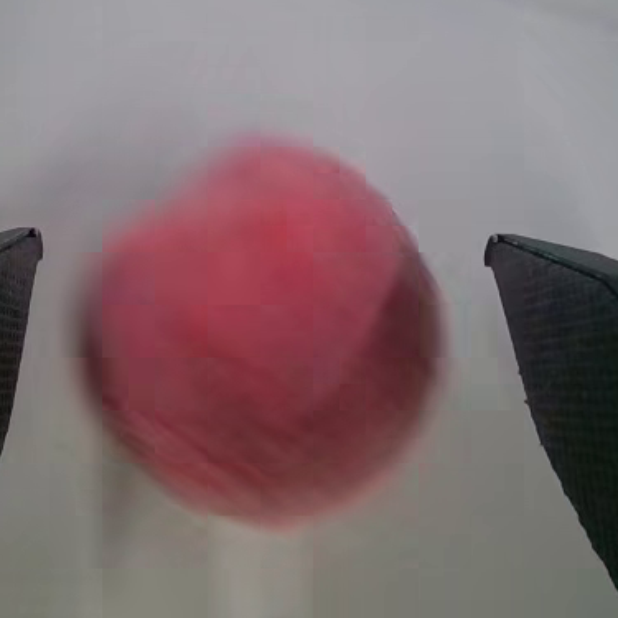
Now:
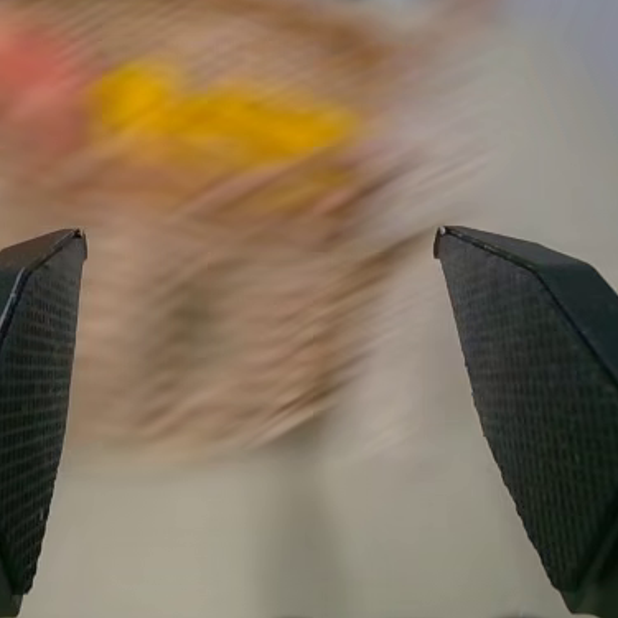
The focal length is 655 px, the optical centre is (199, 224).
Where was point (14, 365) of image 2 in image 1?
on the gripper
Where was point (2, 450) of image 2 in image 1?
on the gripper
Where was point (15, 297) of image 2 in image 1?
on the gripper
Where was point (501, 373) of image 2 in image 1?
on the gripper
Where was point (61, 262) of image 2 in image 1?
on the gripper
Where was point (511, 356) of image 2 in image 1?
on the gripper
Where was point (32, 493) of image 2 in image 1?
on the gripper
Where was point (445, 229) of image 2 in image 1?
on the gripper
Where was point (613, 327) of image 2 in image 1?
on the gripper
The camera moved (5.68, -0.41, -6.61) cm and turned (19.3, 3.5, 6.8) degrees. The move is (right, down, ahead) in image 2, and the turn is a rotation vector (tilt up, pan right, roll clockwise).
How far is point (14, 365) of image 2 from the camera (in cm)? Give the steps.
Same point in image 1: it moves with the camera, so can't triangulate
Depth ≈ 6.9 cm
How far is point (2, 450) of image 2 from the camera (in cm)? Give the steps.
Same point in image 1: it moves with the camera, so can't triangulate
Depth ≈ 6.6 cm
